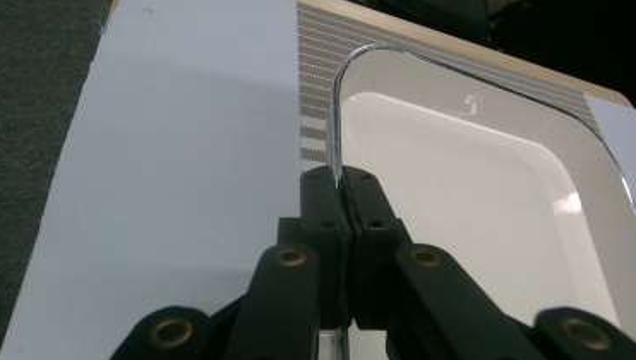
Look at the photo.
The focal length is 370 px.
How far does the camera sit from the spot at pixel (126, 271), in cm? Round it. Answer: 23 cm.
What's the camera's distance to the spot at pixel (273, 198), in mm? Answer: 292 mm.
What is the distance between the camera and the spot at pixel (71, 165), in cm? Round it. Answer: 24 cm.
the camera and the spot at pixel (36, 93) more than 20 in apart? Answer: Yes.
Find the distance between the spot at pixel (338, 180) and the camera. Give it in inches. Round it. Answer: 4 in.
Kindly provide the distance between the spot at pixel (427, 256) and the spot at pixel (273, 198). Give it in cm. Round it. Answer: 22 cm.
